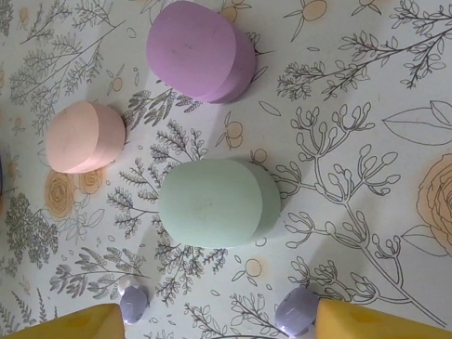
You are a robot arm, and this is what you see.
> Compute the displacement from the fingertips to the pink case @ column 86, row 136 in the end-effector frame.
7.7 centimetres to the left, 0.5 centimetres up, 13.8 centimetres forward
> Still short of the purple case @ column 199, row 51 after the jaws advance 5 centimetres straight ahead?
yes
> After going 3 centimetres forward, am I still short of the mint case @ column 218, row 203?
yes
> Sideways distance, fingertips to the purple case @ column 199, row 51?
0.8 centimetres to the left
